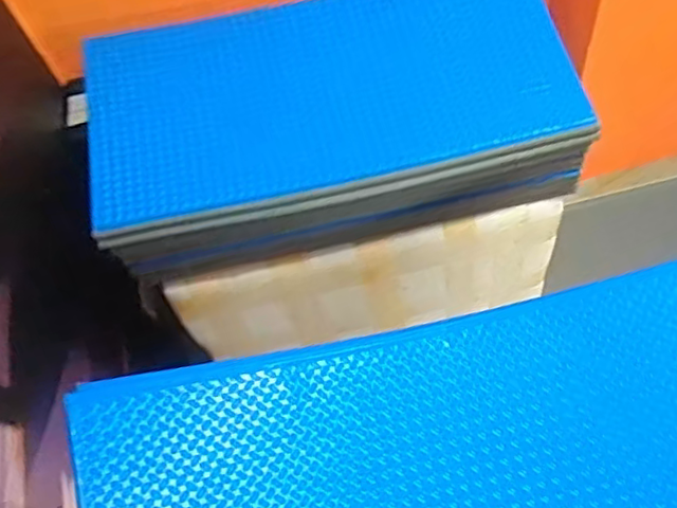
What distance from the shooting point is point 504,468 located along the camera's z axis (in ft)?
1.756

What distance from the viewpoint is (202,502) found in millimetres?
504

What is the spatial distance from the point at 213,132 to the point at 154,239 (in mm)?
166

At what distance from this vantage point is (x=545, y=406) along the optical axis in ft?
1.779

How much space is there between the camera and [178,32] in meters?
0.966

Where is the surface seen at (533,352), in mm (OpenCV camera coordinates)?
(175, 89, 556)

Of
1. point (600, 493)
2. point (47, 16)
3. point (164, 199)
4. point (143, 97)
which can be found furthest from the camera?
point (47, 16)

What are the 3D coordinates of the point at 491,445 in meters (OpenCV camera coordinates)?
(0.135, 0.169, 0.541)

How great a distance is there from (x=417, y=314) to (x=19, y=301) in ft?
1.890

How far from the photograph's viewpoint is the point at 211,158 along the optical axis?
85.6 centimetres

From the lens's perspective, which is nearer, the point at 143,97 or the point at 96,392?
the point at 96,392

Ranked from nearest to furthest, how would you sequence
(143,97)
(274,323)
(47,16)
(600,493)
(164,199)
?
1. (600,493)
2. (164,199)
3. (143,97)
4. (274,323)
5. (47,16)

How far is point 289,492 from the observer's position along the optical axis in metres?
0.522

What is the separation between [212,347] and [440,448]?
0.559 m

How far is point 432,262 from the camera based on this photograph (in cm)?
99.3

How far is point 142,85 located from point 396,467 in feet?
2.035

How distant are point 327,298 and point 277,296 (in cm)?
7.9

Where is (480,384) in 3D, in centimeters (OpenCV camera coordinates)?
(12.8, 11.8, 55.7)

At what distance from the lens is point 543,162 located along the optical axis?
848 mm

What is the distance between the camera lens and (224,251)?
2.878ft

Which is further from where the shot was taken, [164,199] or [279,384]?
[164,199]

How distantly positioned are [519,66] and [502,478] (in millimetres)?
533

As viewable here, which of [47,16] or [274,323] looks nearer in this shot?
[274,323]
